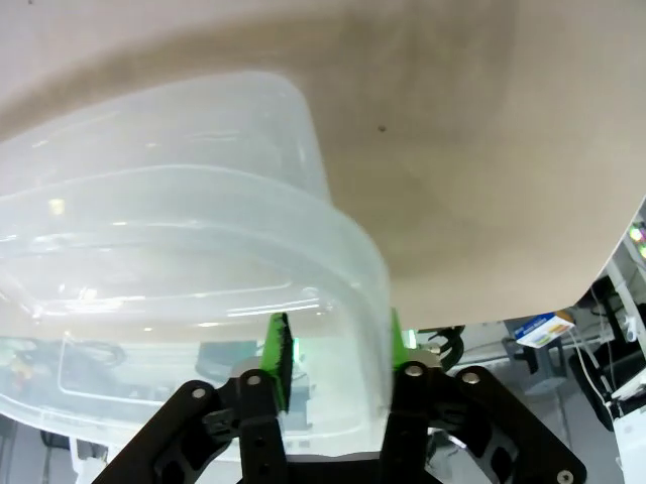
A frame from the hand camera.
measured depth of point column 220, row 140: 5.8 inches.
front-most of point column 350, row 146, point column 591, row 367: Point column 350, row 146.
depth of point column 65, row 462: 89.4 inches.
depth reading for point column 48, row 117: 5.0 inches.
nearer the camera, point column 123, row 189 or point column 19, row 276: Point column 123, row 189.
